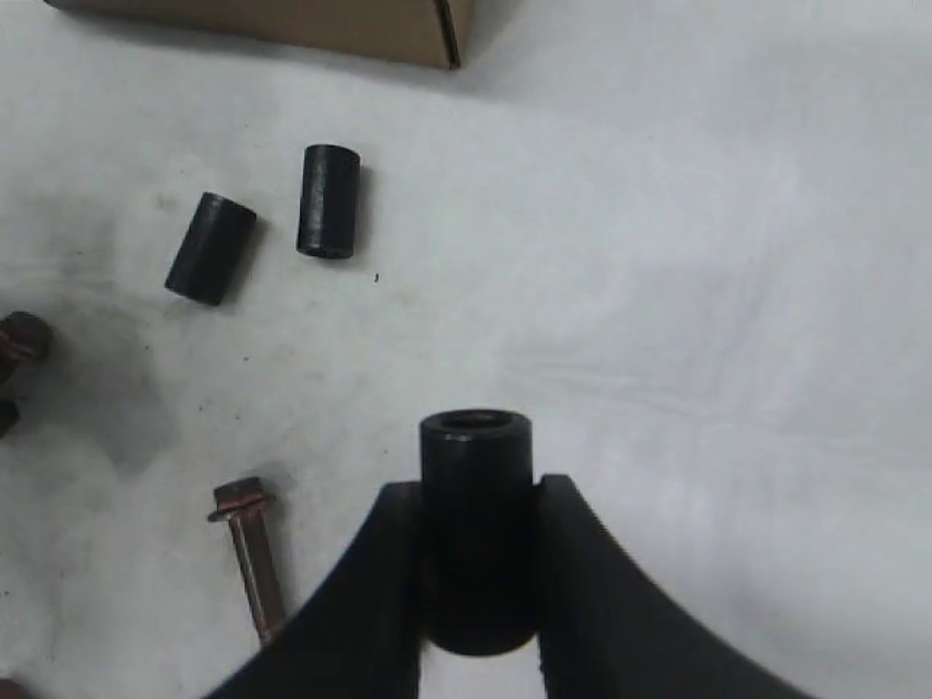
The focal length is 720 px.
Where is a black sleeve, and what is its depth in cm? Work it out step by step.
Pixel: (479, 540)
Opposite edges: (476, 409), (481, 655)
Size in pixels = √((481 − 476)² + (655 − 409)²) = 246 px
Real size ≈ 3.7 cm
Depth = focal length × real size / size in pixels = 720 × 3.7 / 246 = 10.8 cm
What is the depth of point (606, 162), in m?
0.24
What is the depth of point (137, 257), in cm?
24.2
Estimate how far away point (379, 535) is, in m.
0.10
